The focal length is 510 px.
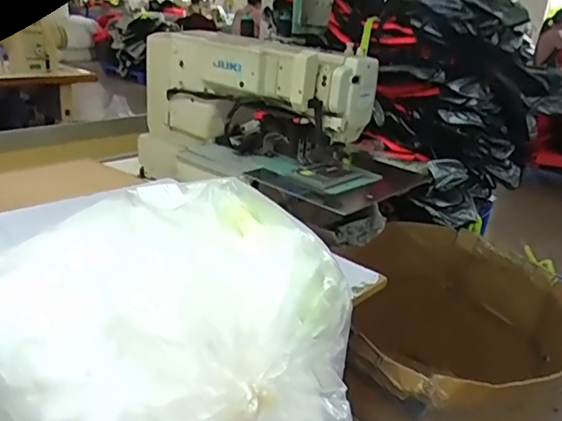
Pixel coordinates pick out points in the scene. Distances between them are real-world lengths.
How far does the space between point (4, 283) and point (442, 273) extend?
51.05 inches

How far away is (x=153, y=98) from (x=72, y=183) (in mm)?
295

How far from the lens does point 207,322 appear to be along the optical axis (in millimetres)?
474

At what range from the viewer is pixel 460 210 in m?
1.64

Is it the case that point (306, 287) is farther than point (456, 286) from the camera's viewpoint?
No

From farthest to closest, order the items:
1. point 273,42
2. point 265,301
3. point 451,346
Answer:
point 451,346, point 273,42, point 265,301

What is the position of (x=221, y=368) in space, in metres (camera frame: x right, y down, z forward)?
(-0.052, 0.138, 0.447)

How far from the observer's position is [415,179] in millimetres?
1333

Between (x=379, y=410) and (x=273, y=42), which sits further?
(x=273, y=42)

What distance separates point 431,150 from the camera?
1672mm

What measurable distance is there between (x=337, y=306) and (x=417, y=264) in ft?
3.38

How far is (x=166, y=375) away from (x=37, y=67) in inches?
88.54

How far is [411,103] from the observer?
66.78 inches

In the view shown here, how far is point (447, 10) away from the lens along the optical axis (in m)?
1.43

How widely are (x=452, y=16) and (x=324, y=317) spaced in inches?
46.10

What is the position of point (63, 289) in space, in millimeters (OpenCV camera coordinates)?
(-196, 71, 461)

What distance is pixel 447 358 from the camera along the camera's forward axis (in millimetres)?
1688

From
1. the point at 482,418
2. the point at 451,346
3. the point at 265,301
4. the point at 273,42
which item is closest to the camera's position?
the point at 265,301

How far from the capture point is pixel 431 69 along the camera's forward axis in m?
1.59

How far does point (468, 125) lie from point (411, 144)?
194 millimetres

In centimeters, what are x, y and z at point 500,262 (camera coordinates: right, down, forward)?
(63.7, 15.0, 148.5)

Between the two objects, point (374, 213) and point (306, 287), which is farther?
point (374, 213)

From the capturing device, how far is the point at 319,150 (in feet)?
3.67
